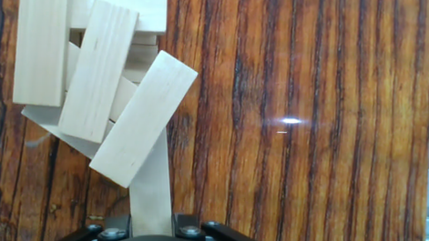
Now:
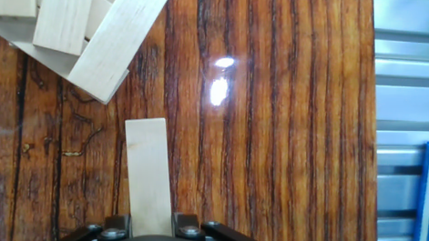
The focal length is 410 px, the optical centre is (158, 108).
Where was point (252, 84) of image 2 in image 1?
[288, 160]
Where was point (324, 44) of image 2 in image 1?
[372, 122]
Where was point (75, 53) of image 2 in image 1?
[96, 140]
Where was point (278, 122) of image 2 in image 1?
[314, 202]
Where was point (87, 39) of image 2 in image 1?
[113, 121]
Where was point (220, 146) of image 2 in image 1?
[249, 223]
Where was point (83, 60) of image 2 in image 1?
[105, 146]
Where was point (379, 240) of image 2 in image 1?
out of view
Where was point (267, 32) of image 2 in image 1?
[308, 106]
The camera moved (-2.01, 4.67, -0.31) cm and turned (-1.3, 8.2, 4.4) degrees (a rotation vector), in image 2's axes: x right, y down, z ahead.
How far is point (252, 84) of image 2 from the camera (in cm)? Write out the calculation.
Match in image 1: (288, 160)
Lens distortion: small
Without the rotation = (288, 160) rotated by (1.3, -8.2, -4.4) degrees = (229, 141)
Parallax in y = 141 − 84 = 57 px
Pixels from centre = 141 − 108 = 33 px
Depth = (focal length × move down − pixels from centre × move ahead) / parallax = (410 × 4.67 − 33 × (-0.31)) / 57 = (1914.7 − (-10.23)) / 57 = 1924.93 / 57 = 33.8 cm
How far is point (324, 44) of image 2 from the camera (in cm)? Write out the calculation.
Match in image 1: (372, 122)
Lens distortion: small
Without the rotation = (372, 122) rotated by (1.3, -8.2, -4.4) degrees = (302, 99)
Parallax in y = 99 − 44 = 55 px
Pixels from centre = 99 − 108 = -9 px
Depth = (focal length × move down − pixels from centre × move ahead) / parallax = (410 × 4.67 − (-9) × (-0.31)) / 55 = (1914.7 − 2.79) / 55 = 1911.91 / 55 = 34.8 cm
